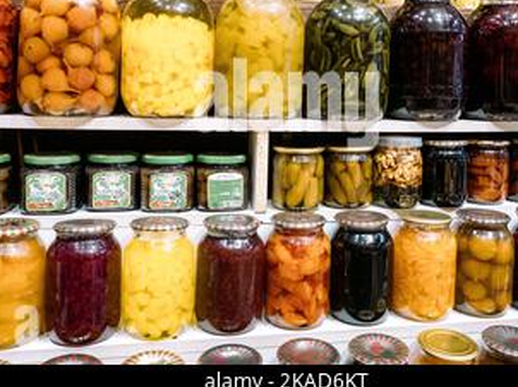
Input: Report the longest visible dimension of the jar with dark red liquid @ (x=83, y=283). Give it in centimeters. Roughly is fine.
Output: Roughly 17 cm.
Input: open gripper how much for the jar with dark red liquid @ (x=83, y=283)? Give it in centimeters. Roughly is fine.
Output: Roughly 10 cm.
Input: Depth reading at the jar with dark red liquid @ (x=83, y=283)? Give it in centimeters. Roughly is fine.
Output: Roughly 101 cm.
